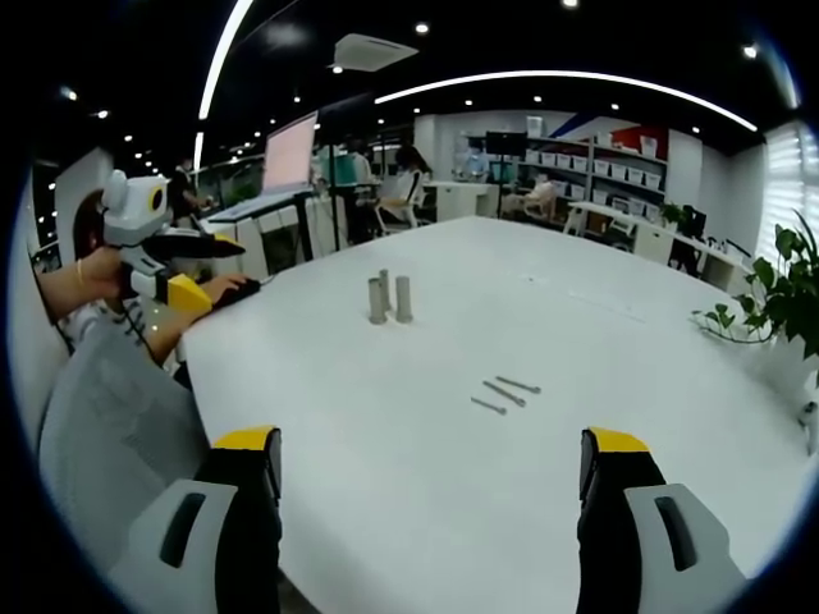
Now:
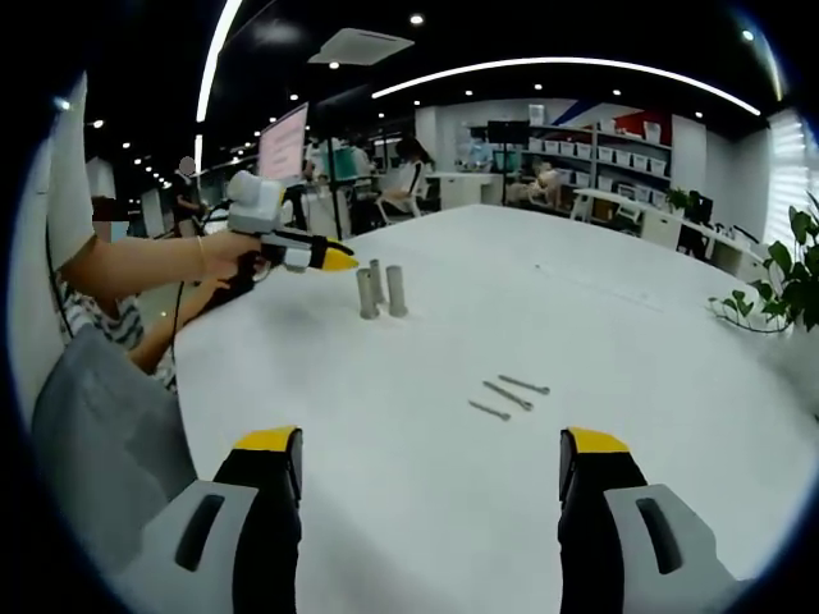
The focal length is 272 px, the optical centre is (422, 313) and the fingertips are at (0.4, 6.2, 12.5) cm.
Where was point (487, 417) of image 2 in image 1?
[488, 413]
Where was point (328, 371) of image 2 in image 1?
[341, 370]
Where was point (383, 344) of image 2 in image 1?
[390, 347]
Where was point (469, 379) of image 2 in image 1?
[469, 379]
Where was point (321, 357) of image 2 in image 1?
[334, 357]
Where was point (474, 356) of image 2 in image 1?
[473, 358]
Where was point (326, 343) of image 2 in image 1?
[338, 345]
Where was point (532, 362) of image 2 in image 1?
[528, 365]
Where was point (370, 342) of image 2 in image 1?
[378, 345]
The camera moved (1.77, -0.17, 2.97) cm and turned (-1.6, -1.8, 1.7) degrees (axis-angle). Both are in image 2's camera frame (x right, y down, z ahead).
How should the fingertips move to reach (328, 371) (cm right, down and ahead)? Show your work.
In image 1: (341, 370)
Lens distortion: too large to triangulate
Depth by eye ≈ 26.9 cm
Right of the camera ≈ -9.9 cm
Down from the camera ≈ 6.1 cm
From the fingertips = (right, down, depth) - fingertips = (-9.9, 6.1, 26.9) - (0.4, 6.2, 12.5) = (-10.3, -0.1, 14.4) cm
Between the fingers? no
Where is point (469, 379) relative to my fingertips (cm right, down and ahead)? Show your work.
In image 1: (469, 379)
Lens distortion: too large to triangulate
Depth by eye ≈ 25.3 cm
Right of the camera ≈ 4.5 cm
Down from the camera ≈ 6.3 cm
From the fingertips = (right, down, depth) - fingertips = (4.5, 6.3, 25.3) - (0.4, 6.2, 12.5) = (4.1, 0.1, 12.8) cm
Between the fingers? no
